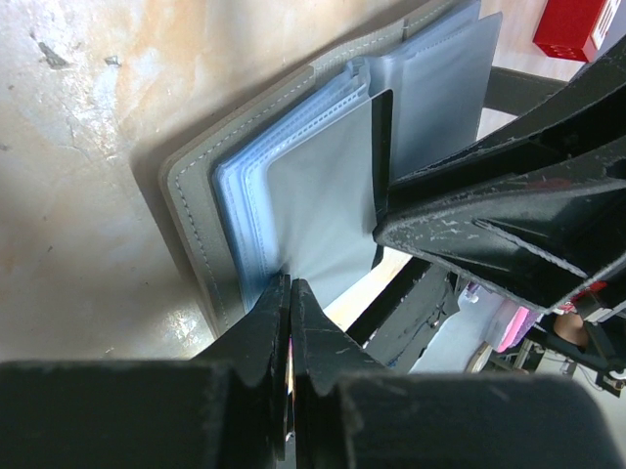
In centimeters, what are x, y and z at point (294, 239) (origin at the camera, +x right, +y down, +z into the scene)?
(-0.6, 0.2, 14.1)

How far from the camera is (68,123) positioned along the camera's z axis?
7.9 centimetres

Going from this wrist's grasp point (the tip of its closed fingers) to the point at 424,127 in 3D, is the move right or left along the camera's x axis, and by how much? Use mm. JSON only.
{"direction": "right", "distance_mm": 54}

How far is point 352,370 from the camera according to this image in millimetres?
75

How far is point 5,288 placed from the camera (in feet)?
0.264

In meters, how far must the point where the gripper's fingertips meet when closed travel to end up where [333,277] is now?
0.029

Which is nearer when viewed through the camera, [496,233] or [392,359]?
[496,233]

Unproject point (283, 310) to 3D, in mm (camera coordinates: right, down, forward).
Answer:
(-8, 20, 112)

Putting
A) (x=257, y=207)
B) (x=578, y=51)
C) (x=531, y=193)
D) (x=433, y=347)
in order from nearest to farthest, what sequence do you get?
(x=257, y=207) → (x=531, y=193) → (x=578, y=51) → (x=433, y=347)

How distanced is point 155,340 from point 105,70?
7.5 cm

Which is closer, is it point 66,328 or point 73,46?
point 73,46

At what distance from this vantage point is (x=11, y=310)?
0.083m

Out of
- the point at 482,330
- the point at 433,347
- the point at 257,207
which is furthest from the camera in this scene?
the point at 482,330

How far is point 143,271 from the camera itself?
107 millimetres

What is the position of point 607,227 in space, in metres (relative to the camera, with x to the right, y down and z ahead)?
(0.106, -0.003, 0.158)

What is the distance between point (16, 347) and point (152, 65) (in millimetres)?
67

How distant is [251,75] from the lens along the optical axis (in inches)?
4.37

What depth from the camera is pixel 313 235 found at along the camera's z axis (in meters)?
0.147

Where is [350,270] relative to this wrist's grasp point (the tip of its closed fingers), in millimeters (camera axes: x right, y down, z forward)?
(25, -4, 32)

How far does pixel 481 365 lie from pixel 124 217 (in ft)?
2.658

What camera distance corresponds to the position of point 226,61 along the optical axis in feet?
0.336

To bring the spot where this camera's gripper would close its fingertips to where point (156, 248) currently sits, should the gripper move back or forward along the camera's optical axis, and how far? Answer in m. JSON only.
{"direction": "back", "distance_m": 0.041}

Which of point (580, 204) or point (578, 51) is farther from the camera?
point (578, 51)

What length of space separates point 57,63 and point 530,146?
15.3 centimetres

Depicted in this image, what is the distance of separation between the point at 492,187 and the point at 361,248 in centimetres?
5.5

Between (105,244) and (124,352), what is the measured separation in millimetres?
35

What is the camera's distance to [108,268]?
0.098 m
